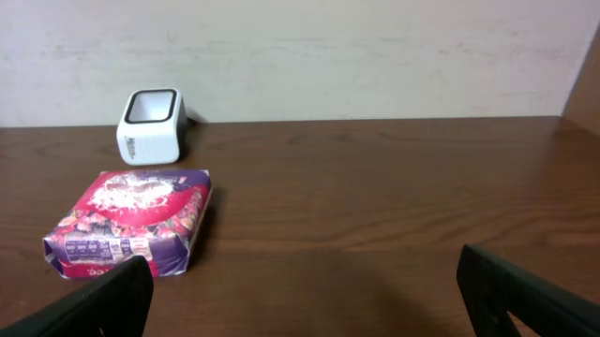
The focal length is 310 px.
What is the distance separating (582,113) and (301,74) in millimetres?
539

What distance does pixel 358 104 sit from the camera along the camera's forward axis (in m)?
0.600

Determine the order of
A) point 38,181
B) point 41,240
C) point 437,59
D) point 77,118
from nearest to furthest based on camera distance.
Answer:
1. point 41,240
2. point 38,181
3. point 437,59
4. point 77,118

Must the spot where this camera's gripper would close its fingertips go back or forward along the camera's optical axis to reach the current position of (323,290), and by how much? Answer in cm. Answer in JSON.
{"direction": "forward", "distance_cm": 18.4}

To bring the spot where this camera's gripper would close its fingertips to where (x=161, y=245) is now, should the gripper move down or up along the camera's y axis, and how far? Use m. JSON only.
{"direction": "down", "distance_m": 0.035}

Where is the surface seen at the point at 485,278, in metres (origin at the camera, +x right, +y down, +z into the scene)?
(0.050, 0.030, 0.081)

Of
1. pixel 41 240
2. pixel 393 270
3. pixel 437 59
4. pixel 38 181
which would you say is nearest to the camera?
pixel 393 270

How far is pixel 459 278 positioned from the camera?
0.312 ft

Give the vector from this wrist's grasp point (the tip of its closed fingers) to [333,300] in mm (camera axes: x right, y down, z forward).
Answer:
(32, 84, 174)

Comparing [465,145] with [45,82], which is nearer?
[465,145]

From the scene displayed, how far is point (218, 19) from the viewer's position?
1.704 ft

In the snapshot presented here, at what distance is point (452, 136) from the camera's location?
545 mm

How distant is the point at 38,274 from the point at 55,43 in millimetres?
437

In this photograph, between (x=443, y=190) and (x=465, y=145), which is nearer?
(x=443, y=190)

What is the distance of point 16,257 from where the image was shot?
1.041 ft

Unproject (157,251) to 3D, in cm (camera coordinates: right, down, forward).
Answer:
(-12.5, 7.5, 27.1)

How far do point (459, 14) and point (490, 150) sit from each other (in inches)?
9.48

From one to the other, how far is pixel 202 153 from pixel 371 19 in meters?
0.370

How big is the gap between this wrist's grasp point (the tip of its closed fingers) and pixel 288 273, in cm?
21.2

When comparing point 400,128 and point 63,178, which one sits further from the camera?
point 400,128

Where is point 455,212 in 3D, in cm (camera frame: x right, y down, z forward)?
(19.1, 5.5, 36.6)

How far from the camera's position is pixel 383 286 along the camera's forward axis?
0.919ft

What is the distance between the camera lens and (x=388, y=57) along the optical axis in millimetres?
555

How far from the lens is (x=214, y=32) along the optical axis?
1.737ft

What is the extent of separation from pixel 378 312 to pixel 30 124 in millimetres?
733

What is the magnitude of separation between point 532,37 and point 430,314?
1.818ft

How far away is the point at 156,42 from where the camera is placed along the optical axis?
53.6 cm
